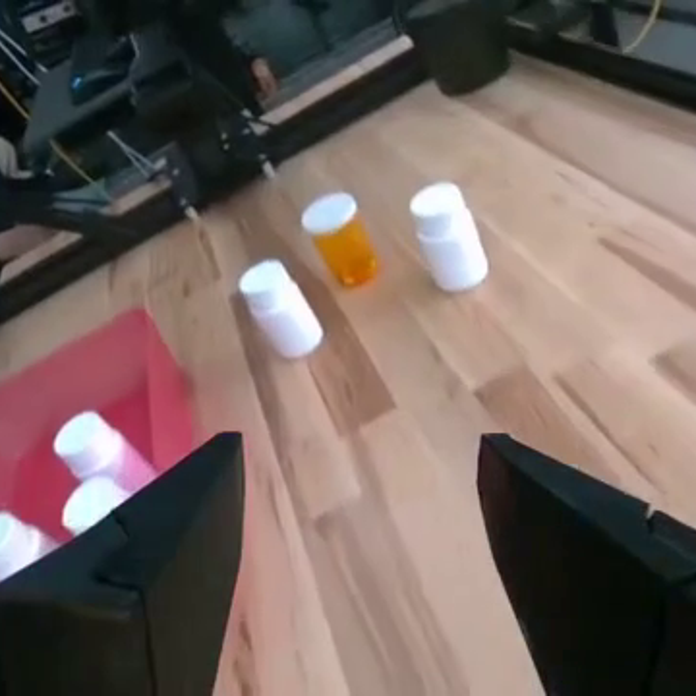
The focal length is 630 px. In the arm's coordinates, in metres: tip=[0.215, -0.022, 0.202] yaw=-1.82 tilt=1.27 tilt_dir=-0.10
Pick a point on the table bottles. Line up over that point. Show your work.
Table bottles: at (343, 238)
Spot straight below the gripper: below the picture
Error right in the picture ≈ -0.058 m
Error up in the picture ≈ 0.359 m
Picture right, in the arm's axes = (cos(yaw), sin(yaw)) = (cos(-1.82), sin(-1.82)) = (-0.247, -0.969)
Picture up, in the arm's axes = (-sin(yaw), cos(yaw)) = (0.969, -0.247)
Move = error right · picture right + error up · picture up = -0.058 · (-0.247, -0.969) + 0.359 · (0.969, -0.247) = (0.362, -0.032) m
New position = tip + move = (0.215, -0.022) + (0.362, -0.032) = (0.577, -0.054) m
Distance to move = √(0.362² + (-0.032)²) = 0.363 m
Lined up to begin with (within 0.02 m)? 0.363 ≥ 0.02, so no
